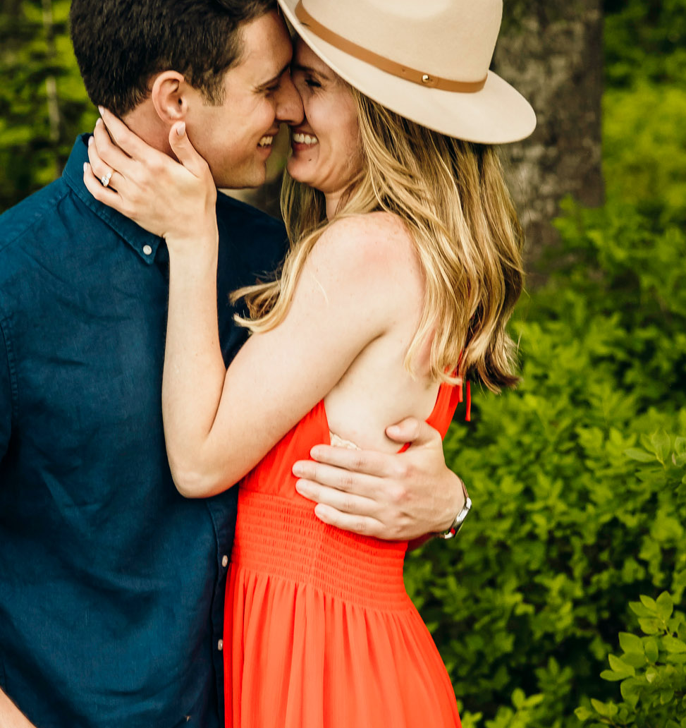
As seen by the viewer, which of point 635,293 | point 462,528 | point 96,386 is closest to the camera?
point 96,386

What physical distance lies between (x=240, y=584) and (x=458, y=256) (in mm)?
682

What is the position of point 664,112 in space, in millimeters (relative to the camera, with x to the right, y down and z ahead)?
(3307, -2597, 12882)

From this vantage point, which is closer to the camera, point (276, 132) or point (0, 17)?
point (276, 132)

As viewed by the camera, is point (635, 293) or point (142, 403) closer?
point (142, 403)

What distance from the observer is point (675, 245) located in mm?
5133

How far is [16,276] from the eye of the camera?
1.85 metres

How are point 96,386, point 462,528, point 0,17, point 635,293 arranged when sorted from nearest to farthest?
point 96,386 → point 462,528 → point 635,293 → point 0,17

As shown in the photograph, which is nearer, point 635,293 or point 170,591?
point 170,591

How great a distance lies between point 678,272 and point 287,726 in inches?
129

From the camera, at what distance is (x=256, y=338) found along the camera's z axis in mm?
2011

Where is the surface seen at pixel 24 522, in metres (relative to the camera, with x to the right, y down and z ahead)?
(-0.50, 0.25, 1.94)

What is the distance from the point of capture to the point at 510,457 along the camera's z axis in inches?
152

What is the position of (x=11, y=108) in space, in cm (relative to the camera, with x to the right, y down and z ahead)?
(-205, -158, 754)

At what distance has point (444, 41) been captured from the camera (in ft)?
7.02

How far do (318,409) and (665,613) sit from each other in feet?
2.74

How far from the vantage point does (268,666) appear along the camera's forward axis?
210 cm

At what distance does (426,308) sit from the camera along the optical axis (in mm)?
2089

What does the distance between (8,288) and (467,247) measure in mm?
792

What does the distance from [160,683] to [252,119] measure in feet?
3.04

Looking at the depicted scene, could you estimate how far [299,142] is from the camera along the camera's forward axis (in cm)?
224

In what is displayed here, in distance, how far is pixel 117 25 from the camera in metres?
1.93

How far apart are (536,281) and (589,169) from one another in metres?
0.75
